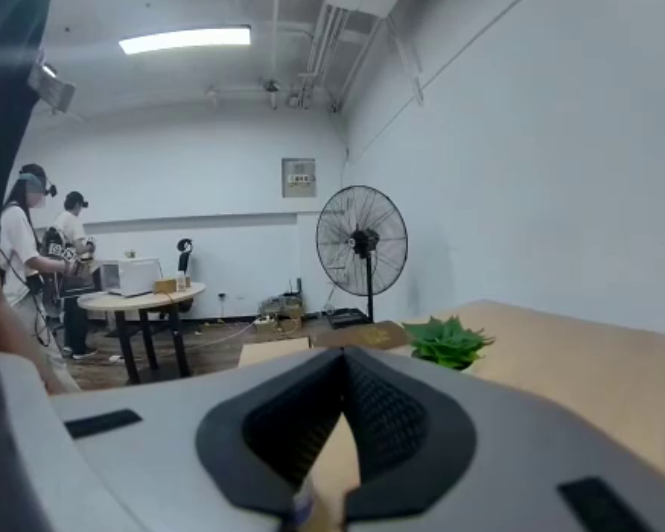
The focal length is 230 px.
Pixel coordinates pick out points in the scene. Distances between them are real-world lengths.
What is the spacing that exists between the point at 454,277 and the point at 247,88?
2997mm

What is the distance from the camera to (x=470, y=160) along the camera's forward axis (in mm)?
1044

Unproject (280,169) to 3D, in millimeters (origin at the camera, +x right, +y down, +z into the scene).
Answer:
(-709, -1288, 2878)

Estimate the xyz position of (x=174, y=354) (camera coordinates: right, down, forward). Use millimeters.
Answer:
(-1566, 923, 2022)

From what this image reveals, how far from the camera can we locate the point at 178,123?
7.961 ft

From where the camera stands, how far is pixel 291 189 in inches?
116.32

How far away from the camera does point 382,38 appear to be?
1.552m

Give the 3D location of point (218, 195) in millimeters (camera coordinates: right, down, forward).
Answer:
(-1501, -890, 2736)

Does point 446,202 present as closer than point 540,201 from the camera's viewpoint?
No

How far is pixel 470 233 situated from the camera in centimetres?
114.3

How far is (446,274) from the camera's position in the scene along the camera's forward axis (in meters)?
1.387

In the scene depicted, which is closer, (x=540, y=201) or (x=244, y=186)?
(x=540, y=201)

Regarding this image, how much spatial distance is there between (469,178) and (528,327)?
0.857 metres

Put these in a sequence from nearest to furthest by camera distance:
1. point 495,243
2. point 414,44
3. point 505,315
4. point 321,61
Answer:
point 505,315 < point 495,243 < point 414,44 < point 321,61

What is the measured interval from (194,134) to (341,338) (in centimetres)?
332.3

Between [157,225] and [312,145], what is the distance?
7.865 feet

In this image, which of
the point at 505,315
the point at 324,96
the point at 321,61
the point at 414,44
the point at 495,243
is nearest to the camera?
the point at 505,315

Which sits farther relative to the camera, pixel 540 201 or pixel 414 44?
pixel 414 44

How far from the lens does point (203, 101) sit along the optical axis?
242.5 centimetres

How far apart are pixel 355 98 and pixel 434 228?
213.3 centimetres

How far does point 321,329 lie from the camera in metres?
2.756

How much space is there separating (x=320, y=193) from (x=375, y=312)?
1726 mm

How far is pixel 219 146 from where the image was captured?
8.630 ft
